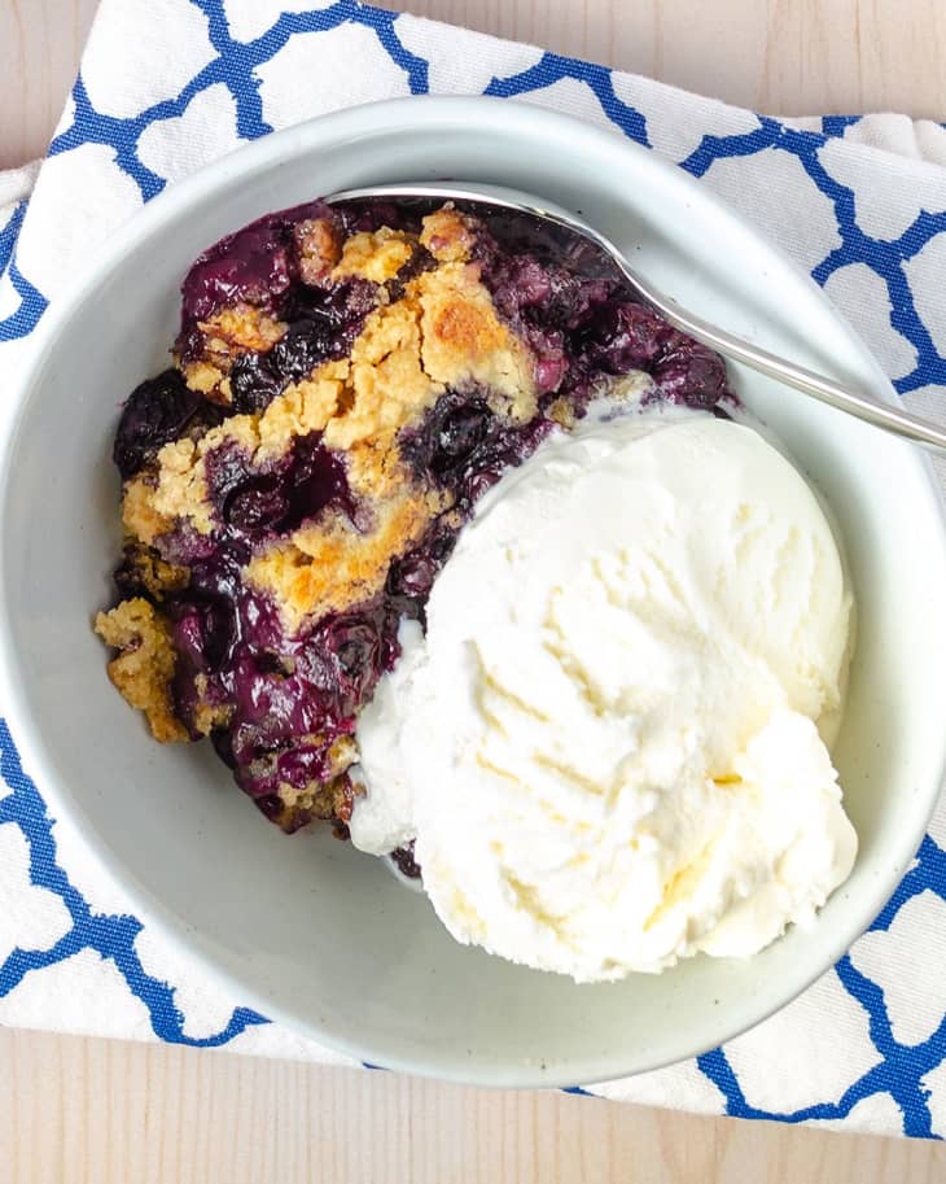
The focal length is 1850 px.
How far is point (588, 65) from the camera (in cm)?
29.4
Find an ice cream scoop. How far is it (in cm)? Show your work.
Position in the image: (623, 704)
Endpoints: (542, 965), (713, 420)
Apparent size = √((713 − 542)² + (965 − 420)²) = 571 px
Actual size ≈ 7.8 cm
Depth = focal length × actual size / apparent size = 1850 × 7.8 / 571 = 25.3 cm
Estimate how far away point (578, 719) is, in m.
0.249
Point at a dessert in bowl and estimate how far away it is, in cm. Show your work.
Position in the image: (478, 616)
Endpoints: (193, 266), (809, 921)
Apparent size = √((809 − 193)² + (921 − 266)²) = 899 px
Actual size ≈ 12.5 cm
Depth = focal length × actual size / apparent size = 1850 × 12.5 / 899 = 25.7 cm
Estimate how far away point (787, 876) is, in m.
0.253
